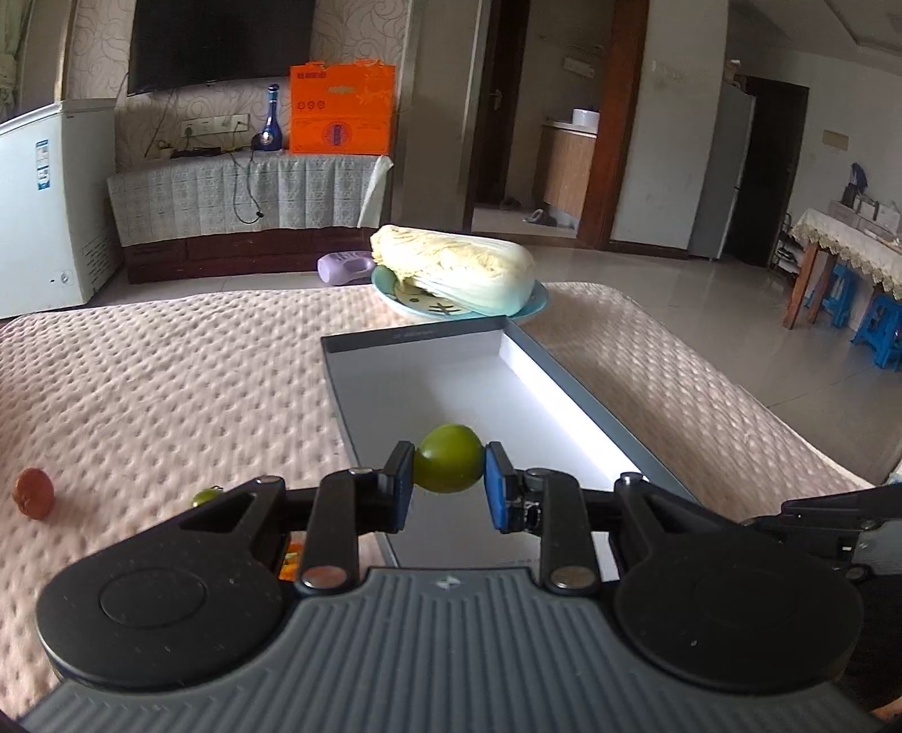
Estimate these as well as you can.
Q1. Is the whole napa cabbage closer to the camera than the green fruit located at (x=449, y=459)? Pick closer if so, farther if not.
(A) farther (B) closer
A1. (A) farther

Q2. In the image, to move the green fruit located at (x=449, y=459) to the whole napa cabbage, is the direction down or up?
(A) down (B) up
A2. (B) up

Q3. Is the whole napa cabbage skinnier than 4.2 centimetres?
(A) No (B) Yes
A3. (A) No

